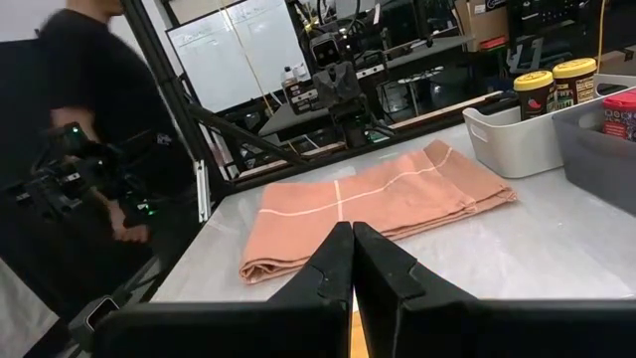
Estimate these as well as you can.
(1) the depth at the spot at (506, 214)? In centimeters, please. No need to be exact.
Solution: Around 38 centimetres.
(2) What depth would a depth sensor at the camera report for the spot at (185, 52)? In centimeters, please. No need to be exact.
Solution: Around 317 centimetres.
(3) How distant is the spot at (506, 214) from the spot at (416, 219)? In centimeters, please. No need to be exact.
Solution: Around 10 centimetres.
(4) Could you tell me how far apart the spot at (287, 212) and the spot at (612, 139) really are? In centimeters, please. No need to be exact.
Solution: Around 43 centimetres.
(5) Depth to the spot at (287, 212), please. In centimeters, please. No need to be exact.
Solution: Around 56 centimetres.
